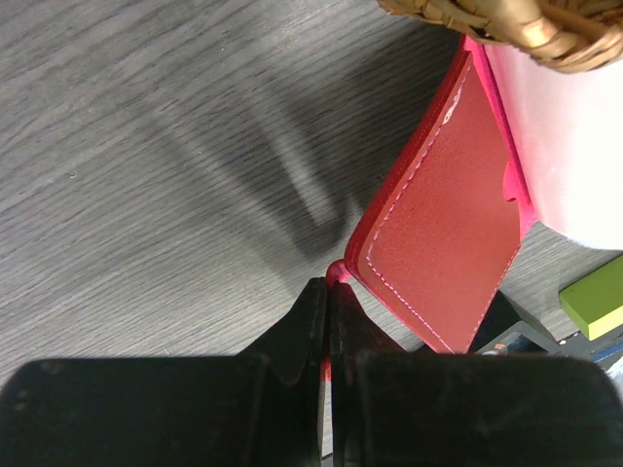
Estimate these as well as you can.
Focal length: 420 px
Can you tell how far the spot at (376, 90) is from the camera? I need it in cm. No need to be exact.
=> Approximately 12 cm.
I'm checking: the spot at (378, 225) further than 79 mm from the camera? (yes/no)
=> Yes.
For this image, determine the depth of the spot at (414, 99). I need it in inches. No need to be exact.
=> Approximately 5 in.
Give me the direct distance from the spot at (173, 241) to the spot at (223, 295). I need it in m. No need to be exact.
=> Approximately 0.03 m.
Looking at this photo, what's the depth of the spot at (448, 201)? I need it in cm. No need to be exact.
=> Approximately 12 cm.
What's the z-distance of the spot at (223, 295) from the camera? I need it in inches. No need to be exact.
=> Approximately 6 in.
